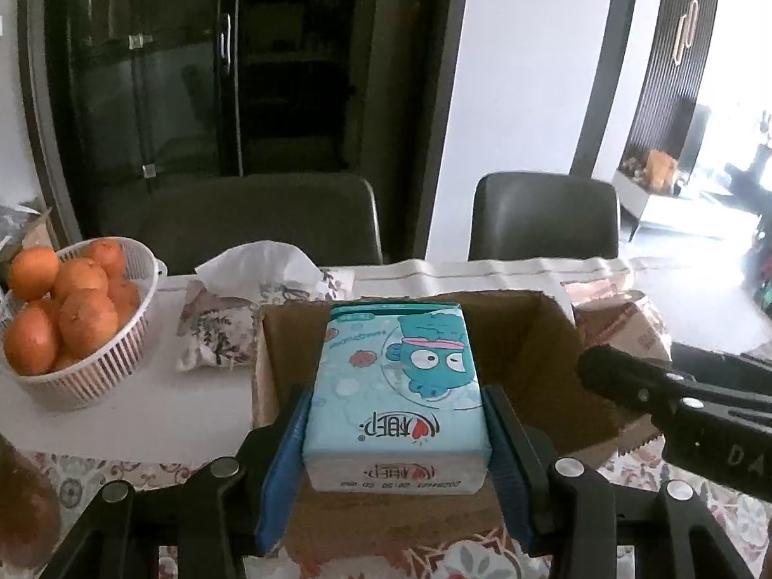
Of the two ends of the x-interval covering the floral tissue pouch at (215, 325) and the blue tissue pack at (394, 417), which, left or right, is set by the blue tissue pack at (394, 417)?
right
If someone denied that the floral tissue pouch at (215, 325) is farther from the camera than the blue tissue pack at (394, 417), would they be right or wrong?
wrong
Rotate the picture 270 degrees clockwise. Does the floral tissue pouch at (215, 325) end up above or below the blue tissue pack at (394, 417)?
below
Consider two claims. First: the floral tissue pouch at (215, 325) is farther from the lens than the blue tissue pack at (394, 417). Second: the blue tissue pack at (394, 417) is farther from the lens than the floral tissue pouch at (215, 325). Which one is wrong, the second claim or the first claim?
the second claim
